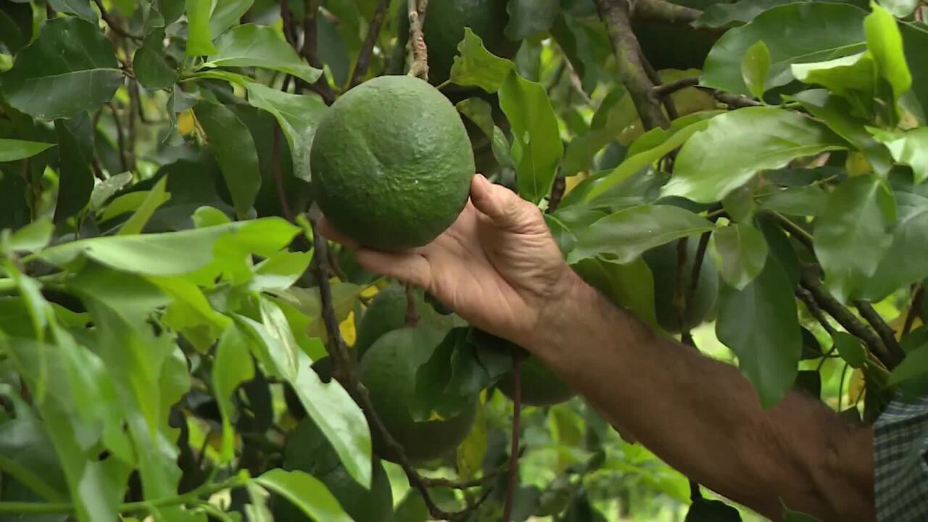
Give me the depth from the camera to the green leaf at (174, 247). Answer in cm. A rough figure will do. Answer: 71
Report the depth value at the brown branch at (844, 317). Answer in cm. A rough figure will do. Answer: 106
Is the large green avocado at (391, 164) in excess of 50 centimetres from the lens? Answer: Yes
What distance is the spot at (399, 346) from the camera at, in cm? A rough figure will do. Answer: 120
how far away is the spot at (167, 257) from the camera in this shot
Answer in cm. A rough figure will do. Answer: 71
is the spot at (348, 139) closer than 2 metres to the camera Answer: Yes
